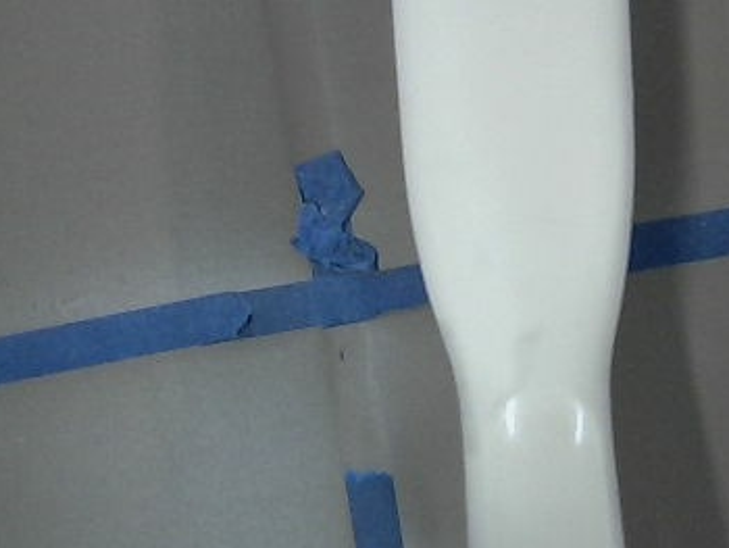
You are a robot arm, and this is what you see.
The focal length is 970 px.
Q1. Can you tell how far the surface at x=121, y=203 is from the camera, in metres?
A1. Estimated at 0.208 m.

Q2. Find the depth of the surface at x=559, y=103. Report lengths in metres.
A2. 0.146 m or so.

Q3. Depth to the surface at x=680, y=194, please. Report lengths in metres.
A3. 0.194 m or so.

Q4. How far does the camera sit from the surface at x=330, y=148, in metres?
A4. It's roughly 0.202 m from the lens.

